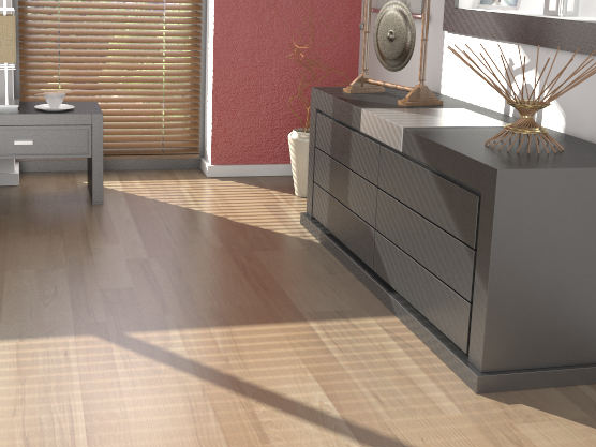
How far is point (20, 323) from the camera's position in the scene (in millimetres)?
2923

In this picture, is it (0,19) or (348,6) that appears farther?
(348,6)

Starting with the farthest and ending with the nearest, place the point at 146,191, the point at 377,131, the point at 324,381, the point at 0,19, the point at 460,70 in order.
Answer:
the point at 146,191 > the point at 0,19 > the point at 460,70 > the point at 377,131 > the point at 324,381

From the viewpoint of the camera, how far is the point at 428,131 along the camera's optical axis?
9.80 feet

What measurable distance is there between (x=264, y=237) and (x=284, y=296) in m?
0.72

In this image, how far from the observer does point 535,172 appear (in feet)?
8.10

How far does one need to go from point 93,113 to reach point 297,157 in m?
0.99

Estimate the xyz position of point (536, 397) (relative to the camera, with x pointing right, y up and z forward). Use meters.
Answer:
(0.63, -0.46, 2.57)

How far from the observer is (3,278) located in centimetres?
332

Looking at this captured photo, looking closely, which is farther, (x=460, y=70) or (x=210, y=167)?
(x=210, y=167)

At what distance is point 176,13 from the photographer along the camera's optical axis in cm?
495

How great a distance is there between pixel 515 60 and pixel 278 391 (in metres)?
1.63

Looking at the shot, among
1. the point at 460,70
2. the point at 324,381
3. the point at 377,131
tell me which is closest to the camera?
the point at 324,381

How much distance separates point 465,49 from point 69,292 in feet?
6.04

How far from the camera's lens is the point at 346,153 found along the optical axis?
11.8 feet

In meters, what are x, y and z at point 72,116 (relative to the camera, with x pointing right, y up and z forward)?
(-1.01, 0.48, 4.23)

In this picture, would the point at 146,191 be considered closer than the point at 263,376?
No

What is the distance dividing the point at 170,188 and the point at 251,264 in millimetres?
1286

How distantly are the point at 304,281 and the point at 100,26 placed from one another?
2.16 m

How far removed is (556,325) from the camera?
2607 millimetres

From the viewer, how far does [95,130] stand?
4.27 m

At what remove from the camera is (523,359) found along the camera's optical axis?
261cm

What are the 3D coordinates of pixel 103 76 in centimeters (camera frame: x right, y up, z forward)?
(-103, 78, 498)
